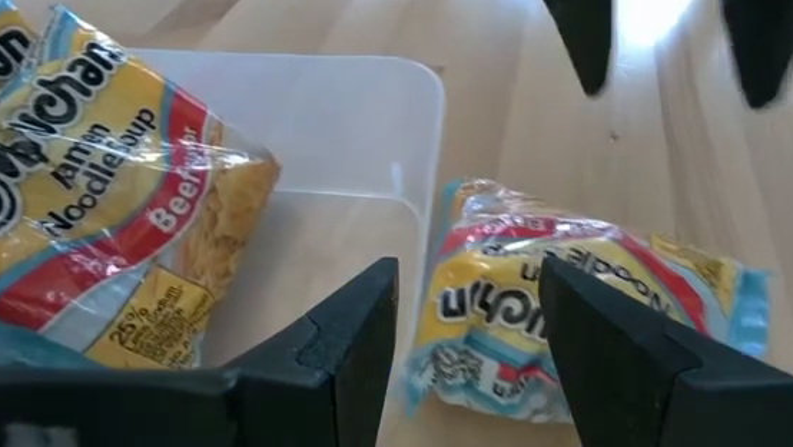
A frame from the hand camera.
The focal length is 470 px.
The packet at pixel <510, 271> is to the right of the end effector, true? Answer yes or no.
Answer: yes
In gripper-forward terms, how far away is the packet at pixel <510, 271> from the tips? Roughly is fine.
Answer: 4 centimeters
